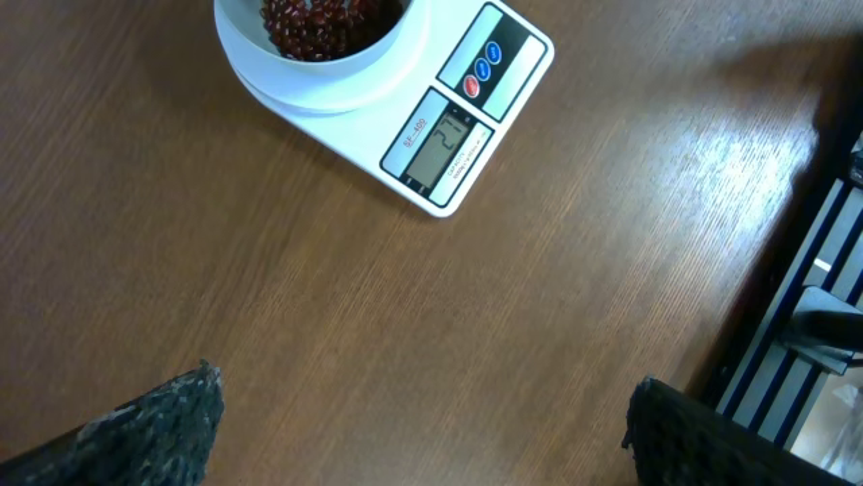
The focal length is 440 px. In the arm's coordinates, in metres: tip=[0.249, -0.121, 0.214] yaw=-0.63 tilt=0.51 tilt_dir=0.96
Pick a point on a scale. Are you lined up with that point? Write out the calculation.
Scale: pixel (414, 115)
Spot straight below the gripper: (433, 307)
Gap right in the image ≈ -0.015 m
Gap up in the image ≈ 0.134 m
Image right, in the arm's axes = (cos(yaw), sin(yaw)) = (cos(-0.63), sin(-0.63)) = (0.808, -0.589)
Image up, in the arm's axes = (-sin(yaw), cos(yaw)) = (0.589, 0.808)
Move = gap right × image right + gap up × image up = -0.015 × (0.808, -0.589) + 0.134 × (0.589, 0.808) = (0.067, 0.117) m
Target = tip + move = (0.249, -0.121) + (0.067, 0.117) = (0.316, -0.004) m
Length of the move = √(0.067² + 0.117²) = 0.135 m
Lined up (within 0.02 m)? 0.135 ≥ 0.02, so no
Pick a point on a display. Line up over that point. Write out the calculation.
Display: pixel (451, 130)
Spot straight below the gripper: (433, 307)
Gap right in the image ≈ 0.011 m
Gap up in the image ≈ 0.126 m
Image right, in the arm's axes = (cos(yaw), sin(yaw)) = (cos(-0.63), sin(-0.63)) = (0.808, -0.589)
Image up, in the arm's axes = (-sin(yaw), cos(yaw)) = (0.589, 0.808)
Move = gap right × image right + gap up × image up = 0.011 × (0.808, -0.589) + 0.126 × (0.589, 0.808) = (0.083, 0.095) m
Target = tip + move = (0.249, -0.121) + (0.083, 0.095) = (0.332, -0.026) m
Length of the move = √(0.083² + 0.095²) = 0.126 m
Lined up already (within 0.02 m)? 0.126 ≥ 0.02, so no
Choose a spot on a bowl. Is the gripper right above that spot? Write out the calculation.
Bowl: pixel (352, 61)
Spot straight below the gripper: (433, 307)
Gap right in the image ≈ -0.048 m
Gap up in the image ≈ 0.146 m
Image right, in the arm's axes = (cos(yaw), sin(yaw)) = (cos(-0.63), sin(-0.63)) = (0.808, -0.589)
Image up, in the arm's axes = (-sin(yaw), cos(yaw)) = (0.589, 0.808)
Move = gap right × image right + gap up × image up = -0.048 × (0.808, -0.589) + 0.146 × (0.589, 0.808) = (0.047, 0.146) m
Target = tip + move = (0.249, -0.121) + (0.047, 0.146) = (0.296, 0.025) m
Length of the move = √(0.047² + 0.146²) = 0.153 m
Lined up (within 0.02 m)? 0.153 ≥ 0.02, so no
